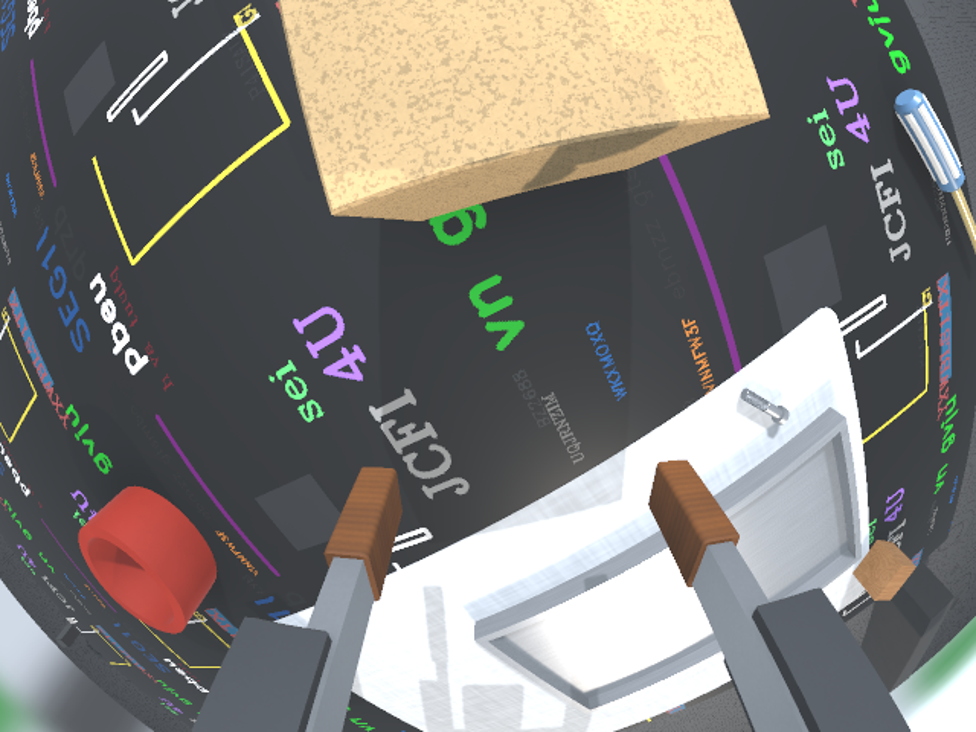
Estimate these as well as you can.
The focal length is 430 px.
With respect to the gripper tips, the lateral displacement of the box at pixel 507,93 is 0.8 centimeters to the left.
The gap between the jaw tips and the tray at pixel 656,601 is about 18.7 centimeters.
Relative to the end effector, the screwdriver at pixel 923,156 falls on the right.
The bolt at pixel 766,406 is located 14.3 centimeters from the end effector's fingertips.
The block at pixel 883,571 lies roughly 34.2 centimeters from the fingertips.
